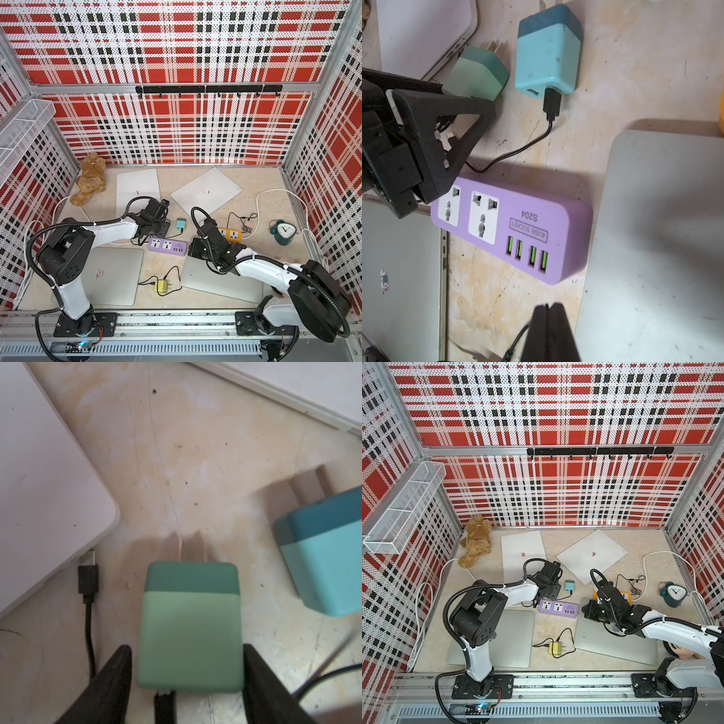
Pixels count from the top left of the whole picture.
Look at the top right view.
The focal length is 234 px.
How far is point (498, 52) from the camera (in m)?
0.217
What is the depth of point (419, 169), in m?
0.152
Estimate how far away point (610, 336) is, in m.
0.141
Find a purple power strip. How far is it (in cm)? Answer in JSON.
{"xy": [510, 228], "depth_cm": 16.7}
